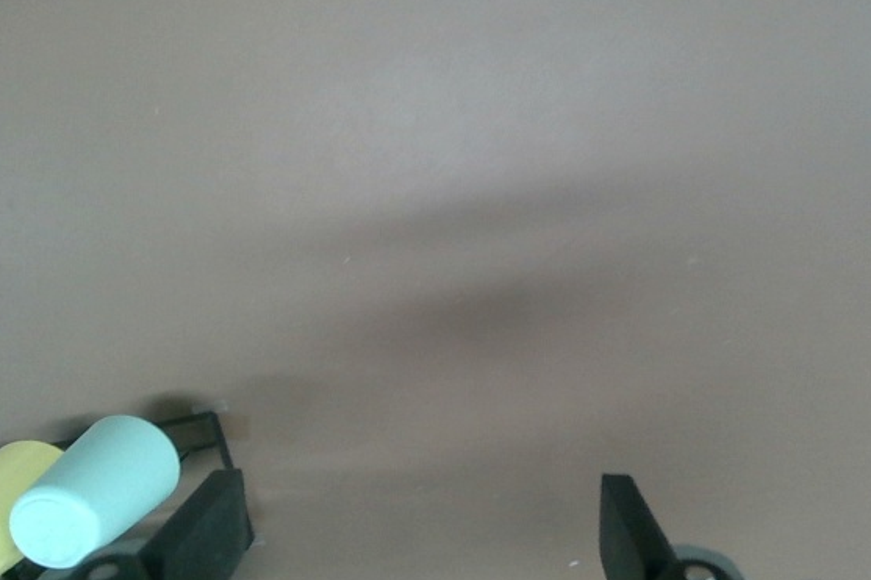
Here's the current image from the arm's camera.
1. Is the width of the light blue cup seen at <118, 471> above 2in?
yes
